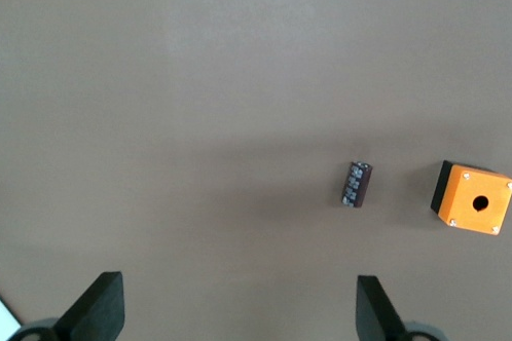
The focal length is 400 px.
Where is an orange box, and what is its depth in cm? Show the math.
Pixel: (471, 195)
Opposite edges: (463, 228), (480, 169)
Apparent span = √((480 - 463)² + (228 - 169)²) = 61 px
Real span ≈ 8.3 cm
Distance = focal length × real span / apparent span = 400 × 8.3 / 61 = 54.4 cm
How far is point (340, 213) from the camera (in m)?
0.597
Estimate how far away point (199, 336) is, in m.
0.644
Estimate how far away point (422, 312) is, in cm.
62.3
